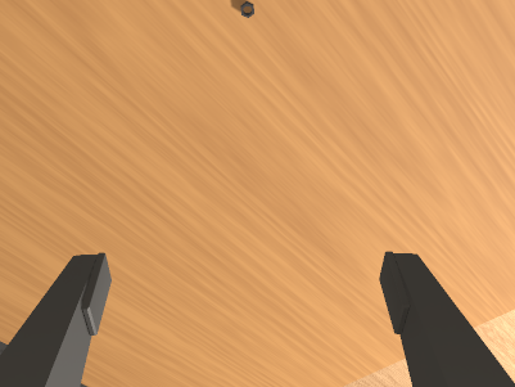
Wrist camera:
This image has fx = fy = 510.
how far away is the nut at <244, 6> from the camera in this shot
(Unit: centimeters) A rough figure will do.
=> 38 cm
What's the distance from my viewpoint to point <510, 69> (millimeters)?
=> 422 mm
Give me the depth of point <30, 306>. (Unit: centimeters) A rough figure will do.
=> 59 cm
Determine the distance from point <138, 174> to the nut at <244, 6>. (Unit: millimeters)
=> 186 mm
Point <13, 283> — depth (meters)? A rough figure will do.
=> 0.57 m
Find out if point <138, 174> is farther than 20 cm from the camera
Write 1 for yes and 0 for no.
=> 1
